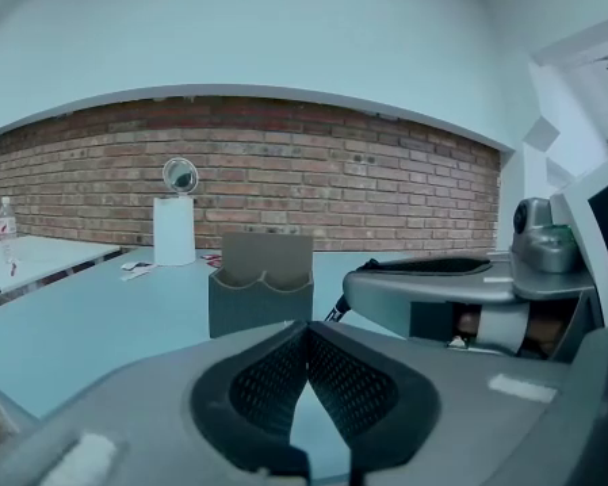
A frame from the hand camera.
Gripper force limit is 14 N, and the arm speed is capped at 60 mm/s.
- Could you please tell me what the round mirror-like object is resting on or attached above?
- A white upright box-like stand
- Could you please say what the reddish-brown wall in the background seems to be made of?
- Brick
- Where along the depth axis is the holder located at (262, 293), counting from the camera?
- 28.1 centimetres
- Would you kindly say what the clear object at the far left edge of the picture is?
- A plastic bottle
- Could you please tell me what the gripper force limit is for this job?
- The gripper force limit is 14 N.
